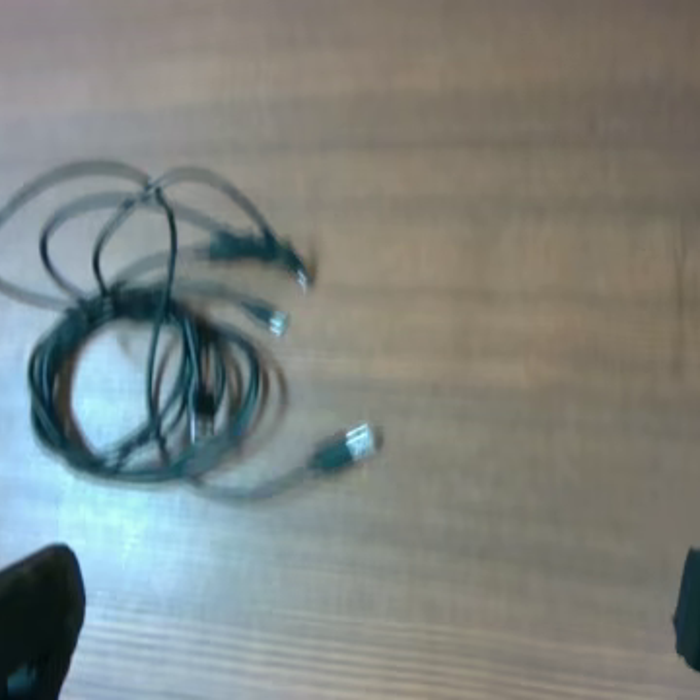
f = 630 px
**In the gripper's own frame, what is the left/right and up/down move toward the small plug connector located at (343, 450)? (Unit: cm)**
2.5 cm left; 10.9 cm down

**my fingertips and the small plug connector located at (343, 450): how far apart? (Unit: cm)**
about 22.8 cm

